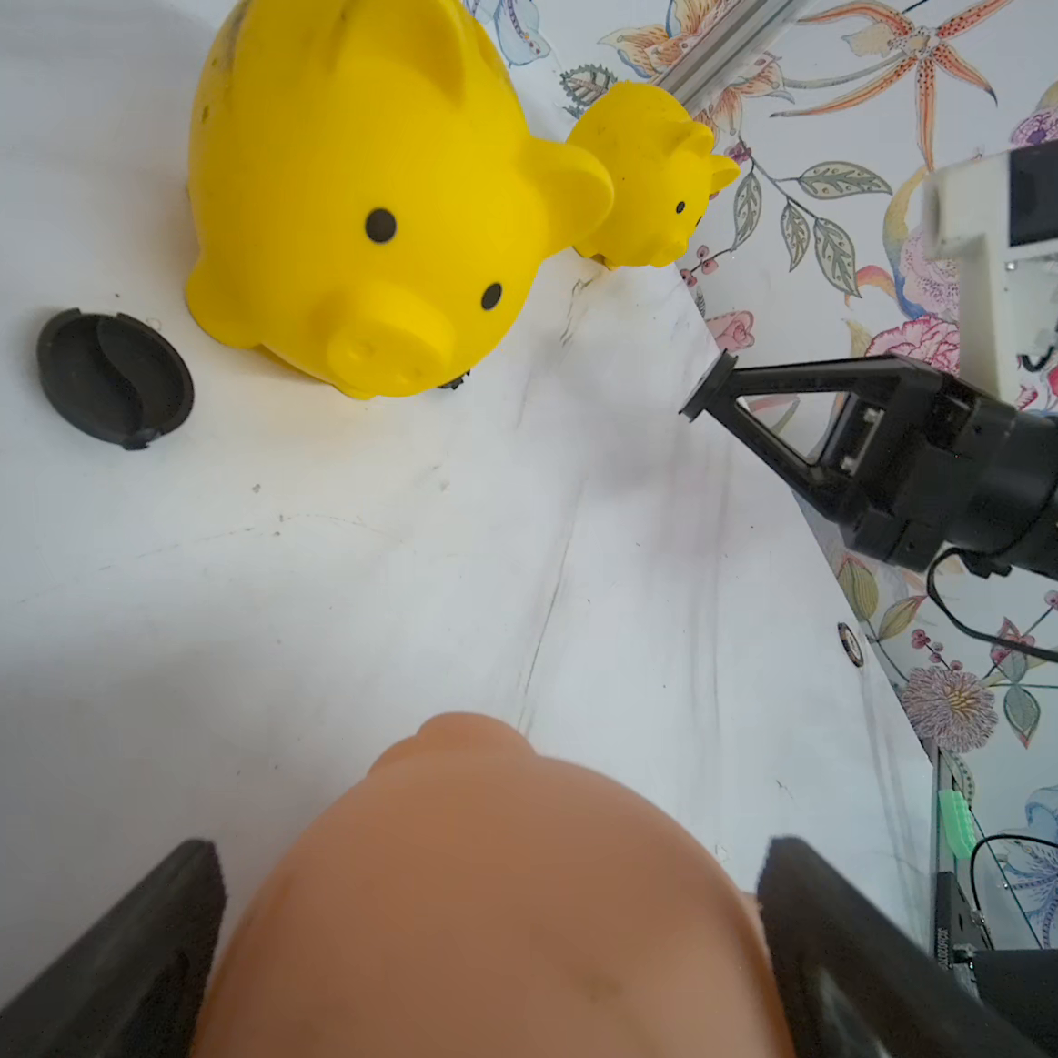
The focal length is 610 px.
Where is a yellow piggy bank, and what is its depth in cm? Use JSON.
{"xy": [383, 202], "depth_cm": 14.3}
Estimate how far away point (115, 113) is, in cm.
19.6
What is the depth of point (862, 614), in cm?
68.9
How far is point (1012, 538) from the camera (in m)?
0.24
